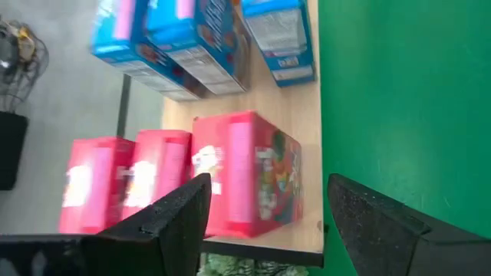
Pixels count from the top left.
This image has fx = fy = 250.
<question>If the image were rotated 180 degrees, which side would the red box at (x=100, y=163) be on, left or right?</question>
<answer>right</answer>
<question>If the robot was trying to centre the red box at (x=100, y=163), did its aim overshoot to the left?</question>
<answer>no</answer>
